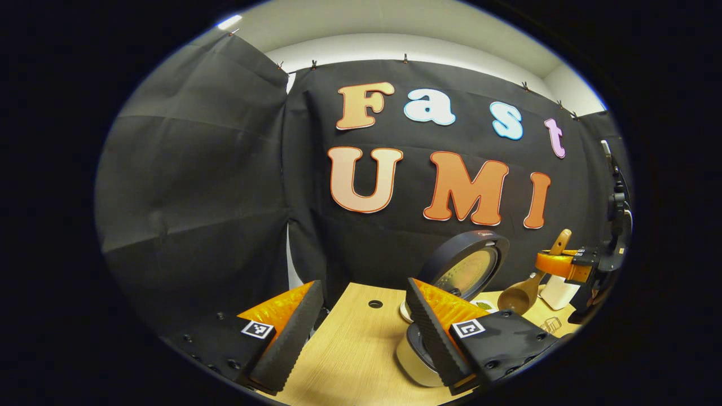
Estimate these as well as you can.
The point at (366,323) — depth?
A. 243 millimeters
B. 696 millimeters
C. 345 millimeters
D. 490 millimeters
D

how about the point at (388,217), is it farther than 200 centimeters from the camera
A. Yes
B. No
B

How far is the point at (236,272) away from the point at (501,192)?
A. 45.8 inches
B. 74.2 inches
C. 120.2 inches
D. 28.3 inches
A

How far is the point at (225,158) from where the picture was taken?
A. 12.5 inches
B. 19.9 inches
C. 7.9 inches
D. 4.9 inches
B

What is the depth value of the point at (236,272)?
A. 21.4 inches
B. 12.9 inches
A

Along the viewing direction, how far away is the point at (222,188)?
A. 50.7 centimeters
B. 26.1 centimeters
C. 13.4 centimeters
A

